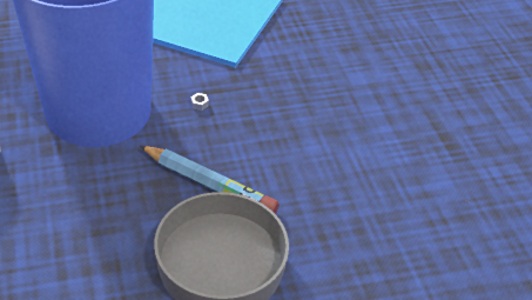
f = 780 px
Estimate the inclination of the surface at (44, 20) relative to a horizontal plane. around 87 degrees
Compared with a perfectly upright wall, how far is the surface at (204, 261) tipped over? around 90 degrees
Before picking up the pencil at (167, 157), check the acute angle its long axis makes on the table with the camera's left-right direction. around 30 degrees
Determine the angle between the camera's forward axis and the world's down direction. around 45 degrees
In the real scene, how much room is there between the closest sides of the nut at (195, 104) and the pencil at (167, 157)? around 4.4 centimetres
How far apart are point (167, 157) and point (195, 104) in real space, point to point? around 5.2 centimetres
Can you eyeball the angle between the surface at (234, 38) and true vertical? around 90 degrees
